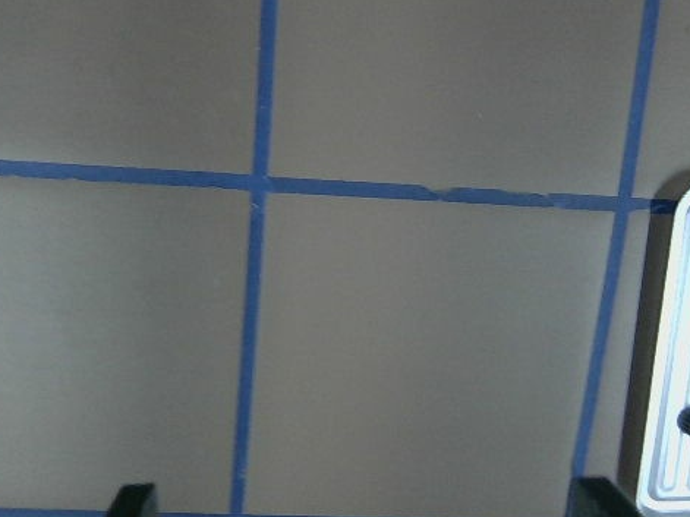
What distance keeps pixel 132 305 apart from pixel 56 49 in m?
0.162

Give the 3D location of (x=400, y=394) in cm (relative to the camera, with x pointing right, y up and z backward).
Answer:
(3.7, -9.2, -46.2)

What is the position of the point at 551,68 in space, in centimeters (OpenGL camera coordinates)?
(12.6, 11.7, -42.2)

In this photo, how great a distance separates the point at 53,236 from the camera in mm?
415

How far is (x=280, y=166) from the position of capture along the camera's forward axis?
1.375 feet

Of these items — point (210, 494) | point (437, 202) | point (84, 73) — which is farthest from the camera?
point (210, 494)

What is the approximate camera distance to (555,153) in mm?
435

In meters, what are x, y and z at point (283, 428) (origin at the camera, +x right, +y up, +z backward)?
(-0.042, -0.115, -0.460)

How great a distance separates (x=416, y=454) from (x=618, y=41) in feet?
0.973

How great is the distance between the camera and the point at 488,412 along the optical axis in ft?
1.546

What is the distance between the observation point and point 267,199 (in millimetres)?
423

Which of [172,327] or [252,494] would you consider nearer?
[172,327]

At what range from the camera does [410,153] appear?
0.426 meters

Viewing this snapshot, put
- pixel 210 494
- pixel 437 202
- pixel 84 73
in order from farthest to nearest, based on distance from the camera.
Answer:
pixel 210 494, pixel 437 202, pixel 84 73

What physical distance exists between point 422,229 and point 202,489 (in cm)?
23.2

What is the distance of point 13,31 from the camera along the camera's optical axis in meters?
0.386

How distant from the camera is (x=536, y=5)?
16.25 inches

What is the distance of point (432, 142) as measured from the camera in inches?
16.75

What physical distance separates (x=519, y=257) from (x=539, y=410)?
4.34 inches

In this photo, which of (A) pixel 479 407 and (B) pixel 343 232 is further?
(A) pixel 479 407

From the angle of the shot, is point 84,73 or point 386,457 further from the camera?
point 386,457

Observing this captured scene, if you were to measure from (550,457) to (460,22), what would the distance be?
29.8 centimetres

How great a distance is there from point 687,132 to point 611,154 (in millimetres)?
50
